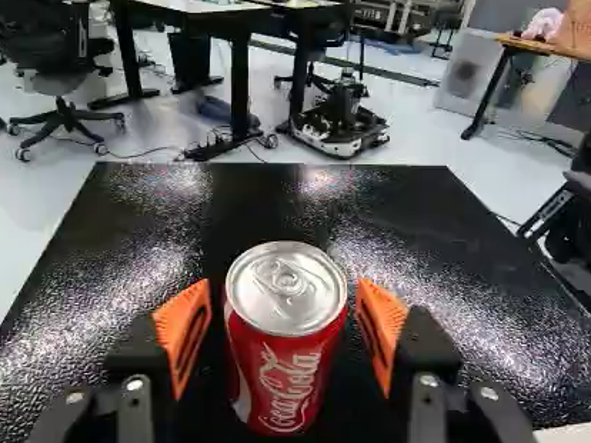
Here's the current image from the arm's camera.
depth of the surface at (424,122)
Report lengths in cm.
302.4 centimeters
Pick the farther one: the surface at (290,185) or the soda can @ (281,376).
the surface at (290,185)
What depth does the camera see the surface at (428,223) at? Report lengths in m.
0.381 meters
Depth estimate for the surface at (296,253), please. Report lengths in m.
0.172 meters
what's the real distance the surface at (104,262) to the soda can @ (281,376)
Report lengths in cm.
19.9 centimeters
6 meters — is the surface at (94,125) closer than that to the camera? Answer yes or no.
yes
